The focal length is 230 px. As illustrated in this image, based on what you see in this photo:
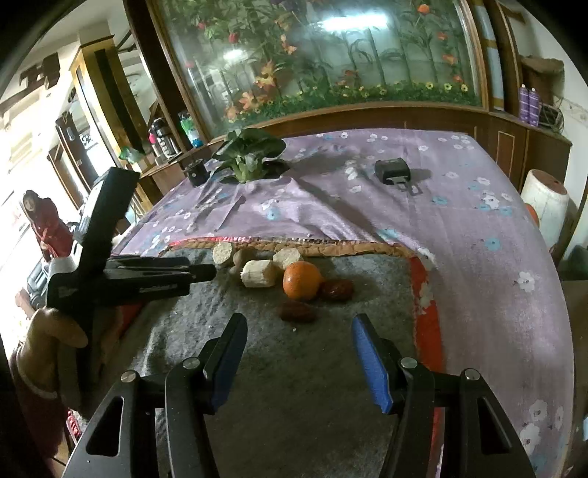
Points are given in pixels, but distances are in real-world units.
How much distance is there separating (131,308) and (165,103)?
1736mm

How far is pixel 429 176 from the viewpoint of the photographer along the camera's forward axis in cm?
29.5

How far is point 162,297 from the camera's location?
0.493 feet

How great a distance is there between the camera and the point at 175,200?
54.7cm

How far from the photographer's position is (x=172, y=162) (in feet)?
4.51

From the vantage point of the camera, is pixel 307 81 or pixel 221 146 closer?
pixel 221 146

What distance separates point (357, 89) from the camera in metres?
0.94

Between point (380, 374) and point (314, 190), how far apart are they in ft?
1.03

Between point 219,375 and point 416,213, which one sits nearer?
point 219,375

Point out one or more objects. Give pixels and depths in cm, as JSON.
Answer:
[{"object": "black cylinder", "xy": [194, 172], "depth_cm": 55.1}, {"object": "grey mat", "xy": [294, 368], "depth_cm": 16.1}, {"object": "brown round fruit", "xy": [239, 256], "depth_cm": 23.7}, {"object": "purple flowered cloth", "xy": [459, 227], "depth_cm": 20.9}, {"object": "leafy vegetable", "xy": [250, 155], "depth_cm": 37.5}]

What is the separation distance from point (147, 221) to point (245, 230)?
0.40 metres

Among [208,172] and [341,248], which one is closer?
[341,248]

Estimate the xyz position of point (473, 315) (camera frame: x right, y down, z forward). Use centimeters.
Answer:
(14.5, 4.4, 14.0)

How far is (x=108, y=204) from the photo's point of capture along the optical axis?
11.5cm

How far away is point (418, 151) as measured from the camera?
36.7cm

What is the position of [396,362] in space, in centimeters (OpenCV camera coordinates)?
(3.8, 3.8, 7.4)

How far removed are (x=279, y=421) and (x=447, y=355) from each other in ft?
0.43

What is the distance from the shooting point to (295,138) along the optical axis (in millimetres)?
606
